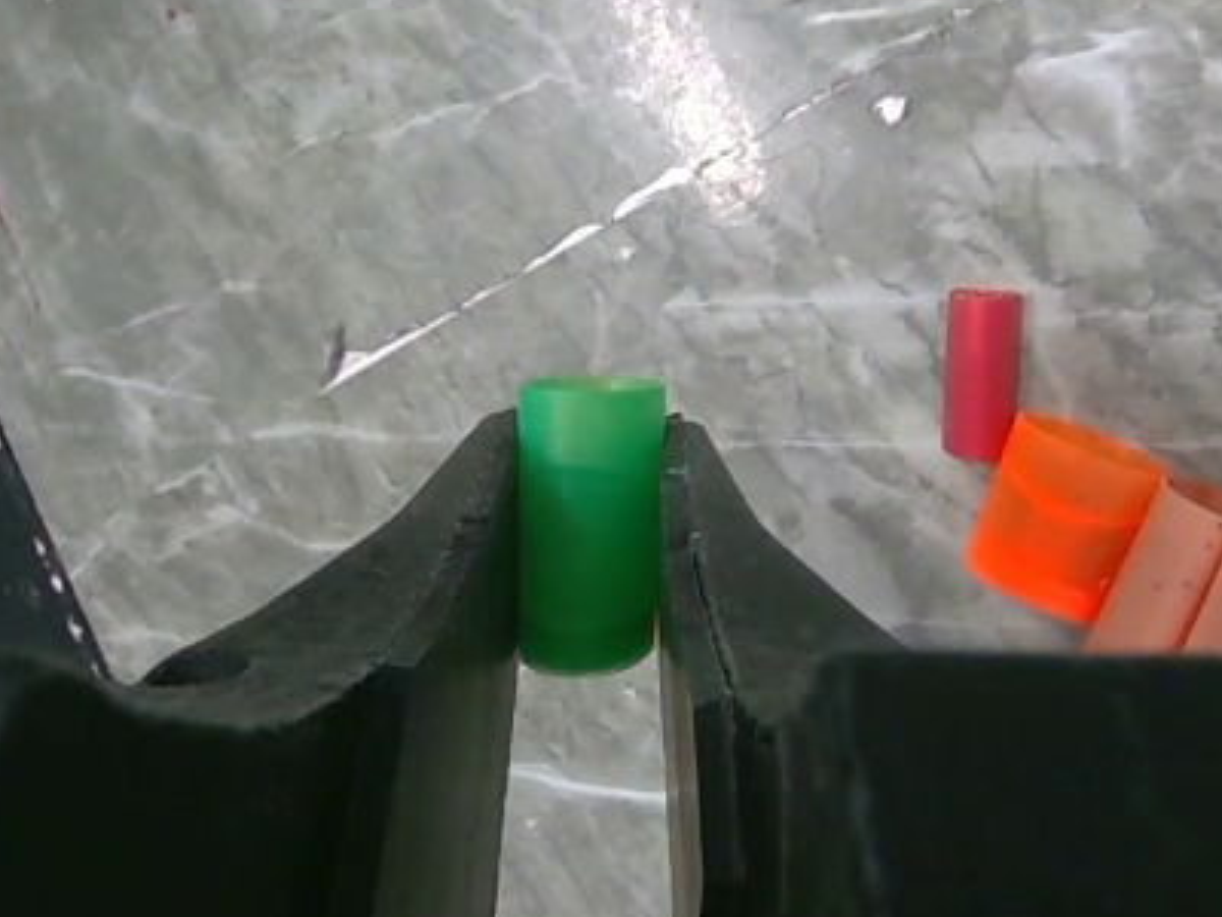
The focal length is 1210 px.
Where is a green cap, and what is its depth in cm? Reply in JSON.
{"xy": [588, 432], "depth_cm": 12.7}
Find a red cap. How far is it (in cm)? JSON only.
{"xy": [988, 319], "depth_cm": 21.4}
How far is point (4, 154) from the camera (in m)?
0.319
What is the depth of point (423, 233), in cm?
26.9
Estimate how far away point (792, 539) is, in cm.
24.3
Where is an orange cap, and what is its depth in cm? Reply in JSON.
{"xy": [1076, 487], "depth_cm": 20.7}
